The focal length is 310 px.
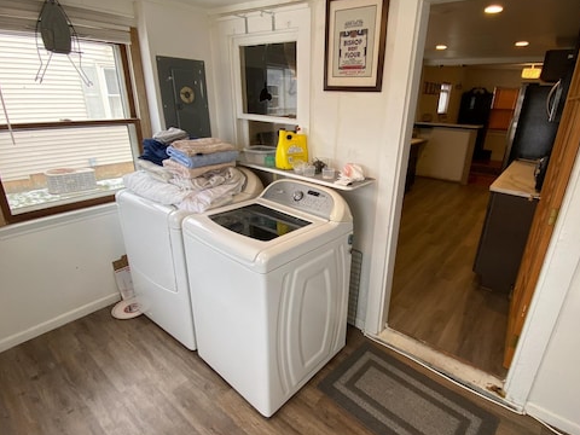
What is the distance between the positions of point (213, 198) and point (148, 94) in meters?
1.15

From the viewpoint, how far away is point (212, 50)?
8.28ft

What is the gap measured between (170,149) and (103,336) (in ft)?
4.42

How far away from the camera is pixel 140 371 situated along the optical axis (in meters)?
1.95

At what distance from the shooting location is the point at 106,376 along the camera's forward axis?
1933 millimetres

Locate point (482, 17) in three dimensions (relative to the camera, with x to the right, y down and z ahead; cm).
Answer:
(157, -163, 232)

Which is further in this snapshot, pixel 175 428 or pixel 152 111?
pixel 152 111

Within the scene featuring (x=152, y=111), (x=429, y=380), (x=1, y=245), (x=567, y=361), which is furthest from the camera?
(x=152, y=111)

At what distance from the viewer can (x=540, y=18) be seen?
7.30 ft

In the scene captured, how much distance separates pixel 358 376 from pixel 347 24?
6.61 ft

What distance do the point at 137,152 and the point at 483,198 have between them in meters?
4.81

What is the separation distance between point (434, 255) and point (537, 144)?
1546 millimetres

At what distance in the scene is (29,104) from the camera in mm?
2054

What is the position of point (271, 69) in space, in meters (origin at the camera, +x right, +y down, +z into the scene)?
(-0.12, -1.09, 2.29)

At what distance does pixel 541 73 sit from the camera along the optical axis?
2.12 m

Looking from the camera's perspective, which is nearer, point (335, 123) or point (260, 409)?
point (260, 409)

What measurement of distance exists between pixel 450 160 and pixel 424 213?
211cm

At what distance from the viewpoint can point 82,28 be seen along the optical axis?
2.05 meters

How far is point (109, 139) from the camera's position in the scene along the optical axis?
241 centimetres

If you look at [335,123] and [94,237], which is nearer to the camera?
[335,123]

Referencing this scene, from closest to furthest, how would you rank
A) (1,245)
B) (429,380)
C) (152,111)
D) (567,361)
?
(567,361) < (429,380) < (1,245) < (152,111)

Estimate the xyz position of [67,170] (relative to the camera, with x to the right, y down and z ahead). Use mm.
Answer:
(-1468, -314, 2278)

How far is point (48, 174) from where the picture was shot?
2203 mm
